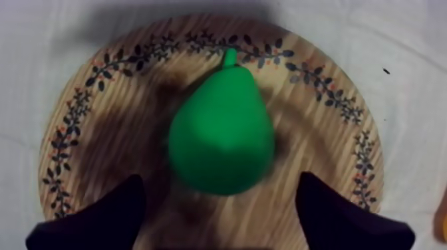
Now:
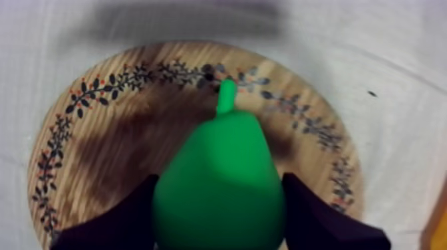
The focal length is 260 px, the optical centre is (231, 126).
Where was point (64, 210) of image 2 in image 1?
[78, 193]
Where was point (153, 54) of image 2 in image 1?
[181, 25]
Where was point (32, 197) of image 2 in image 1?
[43, 180]
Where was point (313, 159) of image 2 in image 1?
[336, 131]
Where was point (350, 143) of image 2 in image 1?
[370, 117]
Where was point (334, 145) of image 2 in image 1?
[355, 119]
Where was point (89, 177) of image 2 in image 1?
[107, 155]
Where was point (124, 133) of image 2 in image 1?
[147, 106]
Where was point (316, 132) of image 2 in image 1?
[339, 105]
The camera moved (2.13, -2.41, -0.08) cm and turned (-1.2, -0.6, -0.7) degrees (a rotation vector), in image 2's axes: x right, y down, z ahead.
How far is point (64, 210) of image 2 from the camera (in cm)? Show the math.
Match in image 1: (78, 193)
Lens distortion: too large to triangulate
Depth ~ 18.4 cm
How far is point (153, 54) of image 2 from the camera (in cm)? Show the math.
Match in image 1: (181, 25)
Lens distortion: too large to triangulate
Depth ~ 16.8 cm
